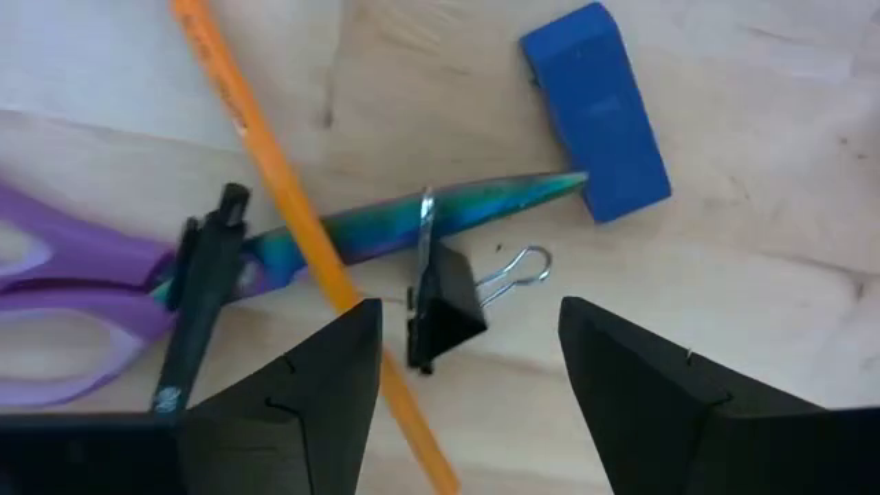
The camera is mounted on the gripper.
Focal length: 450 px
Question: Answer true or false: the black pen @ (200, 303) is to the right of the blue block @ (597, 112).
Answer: false

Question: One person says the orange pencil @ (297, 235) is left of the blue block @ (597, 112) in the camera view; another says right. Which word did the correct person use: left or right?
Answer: left

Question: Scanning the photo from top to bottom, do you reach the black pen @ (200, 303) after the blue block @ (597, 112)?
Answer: yes

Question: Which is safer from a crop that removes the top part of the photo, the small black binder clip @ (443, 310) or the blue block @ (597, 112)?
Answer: the small black binder clip

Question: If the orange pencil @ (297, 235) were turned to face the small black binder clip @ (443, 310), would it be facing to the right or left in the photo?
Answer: right

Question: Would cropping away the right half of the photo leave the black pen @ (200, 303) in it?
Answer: yes

